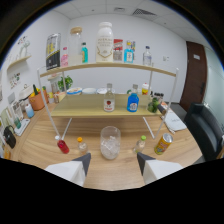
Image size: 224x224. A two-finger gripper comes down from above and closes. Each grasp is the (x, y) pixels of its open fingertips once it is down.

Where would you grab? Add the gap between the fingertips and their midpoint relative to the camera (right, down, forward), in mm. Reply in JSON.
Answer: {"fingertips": [[98, 138], [123, 139]], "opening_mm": 83, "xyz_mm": [-4, 87, 275]}

